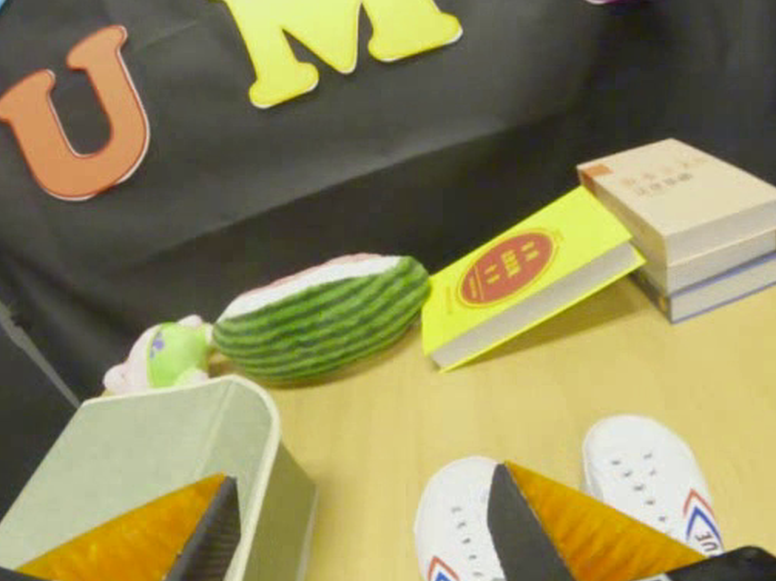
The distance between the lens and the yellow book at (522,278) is 56.4 cm.
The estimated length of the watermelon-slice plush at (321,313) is 28.8 cm.
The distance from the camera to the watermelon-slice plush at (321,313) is 59.1 cm.
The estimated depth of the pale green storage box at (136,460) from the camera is 48.8 cm.
